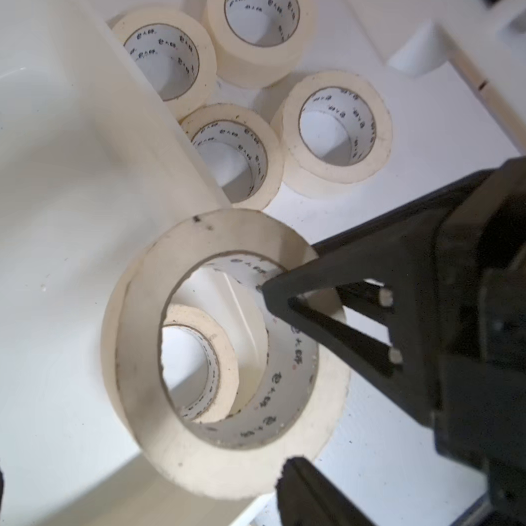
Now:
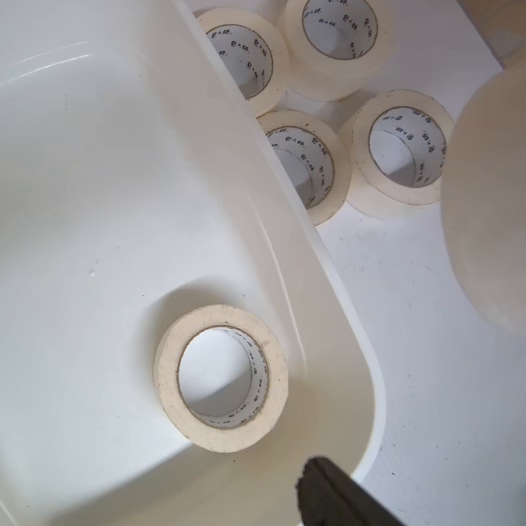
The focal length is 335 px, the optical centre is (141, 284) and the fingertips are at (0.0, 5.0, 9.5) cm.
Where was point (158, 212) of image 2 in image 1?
[99, 220]
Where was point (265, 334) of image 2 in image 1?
[213, 328]
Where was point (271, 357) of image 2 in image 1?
[220, 349]
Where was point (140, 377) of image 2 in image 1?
[98, 383]
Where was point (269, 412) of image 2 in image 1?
[223, 402]
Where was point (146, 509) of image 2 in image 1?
[115, 509]
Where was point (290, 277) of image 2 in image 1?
[229, 270]
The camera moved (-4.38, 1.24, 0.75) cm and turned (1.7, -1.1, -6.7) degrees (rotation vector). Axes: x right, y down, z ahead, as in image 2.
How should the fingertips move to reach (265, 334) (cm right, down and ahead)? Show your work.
In image 1: (213, 328)
Lens distortion: small
With the camera's turn undone = (213, 328) rotated by (-1.7, 1.1, 6.7) degrees = (214, 347)
Parallax in x = 214 - 265 = -51 px
Pixels from centre = 214 - 141 = 73 px
Depth = (focal length × move right - pixels from centre × move ahead) / parallax = (335 × (-4.38) - 73 × 0.75) / (-51) = (-1467.3 - 54.75) / (-51) = -1522.05 / (-51) = 29.8 cm
Right of the camera ≈ 11.1 cm
Down from the camera ≈ 4.2 cm
From the fingertips = (right, down, depth) - fingertips = (11.1, 4.2, 29.8) - (0.0, 5.0, 9.5) = (11.1, -0.8, 20.3) cm
Between the fingers? no
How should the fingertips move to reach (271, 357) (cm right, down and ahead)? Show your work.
In image 1: (220, 349)
Lens distortion: small
With the camera's turn undone = (220, 349) rotated by (-1.7, 1.1, 6.7) degrees = (219, 369)
Parallax in x = 219 - 271 = -52 px
Pixels from centre = 219 - 141 = 78 px
Depth = (focal length × move right - pixels from centre × move ahead) / parallax = (335 × (-4.38) - 78 × 0.75) / (-52) = (-1467.3 - 58.5) / (-52) = -1525.8 / (-52) = 29.3 cm
Right of the camera ≈ 11.4 cm
Down from the camera ≈ 6.0 cm
From the fingertips = (right, down, depth) - fingertips = (11.4, 6.0, 29.3) - (0.0, 5.0, 9.5) = (11.4, 1.0, 19.8) cm
Between the fingers? no
